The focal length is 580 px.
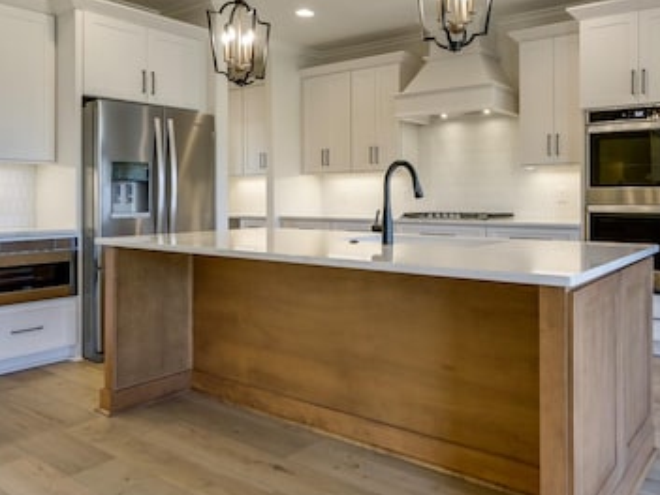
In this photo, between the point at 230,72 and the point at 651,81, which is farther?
the point at 651,81

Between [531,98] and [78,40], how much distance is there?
3393mm

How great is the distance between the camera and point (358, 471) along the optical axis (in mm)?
2477

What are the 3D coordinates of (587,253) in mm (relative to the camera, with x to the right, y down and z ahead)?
(982, 24, 2120)

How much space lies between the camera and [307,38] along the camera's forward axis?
19.5 feet

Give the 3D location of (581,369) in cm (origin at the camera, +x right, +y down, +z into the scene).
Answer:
(75, 36, 168)

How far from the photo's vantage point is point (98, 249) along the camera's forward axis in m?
4.34

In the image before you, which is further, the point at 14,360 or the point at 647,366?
the point at 14,360

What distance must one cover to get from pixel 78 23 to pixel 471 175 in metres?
3.44

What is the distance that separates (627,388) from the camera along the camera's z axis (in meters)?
2.12

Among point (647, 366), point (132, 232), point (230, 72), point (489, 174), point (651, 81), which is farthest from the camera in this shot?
point (489, 174)

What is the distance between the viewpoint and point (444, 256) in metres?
2.04

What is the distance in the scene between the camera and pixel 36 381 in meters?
3.97

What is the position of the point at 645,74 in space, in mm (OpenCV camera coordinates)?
(2222, -1212, 3741)

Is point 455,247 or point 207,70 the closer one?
point 455,247

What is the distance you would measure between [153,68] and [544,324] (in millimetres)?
3889

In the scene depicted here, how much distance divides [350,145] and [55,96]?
259 cm

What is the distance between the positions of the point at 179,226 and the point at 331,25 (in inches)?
94.2

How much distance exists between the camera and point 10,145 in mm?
4203

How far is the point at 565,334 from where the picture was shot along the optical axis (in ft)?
5.28

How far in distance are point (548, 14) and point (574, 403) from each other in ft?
13.3

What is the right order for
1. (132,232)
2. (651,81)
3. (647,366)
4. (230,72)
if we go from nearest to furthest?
(647,366) < (230,72) < (651,81) < (132,232)

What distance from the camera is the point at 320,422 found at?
2866 mm
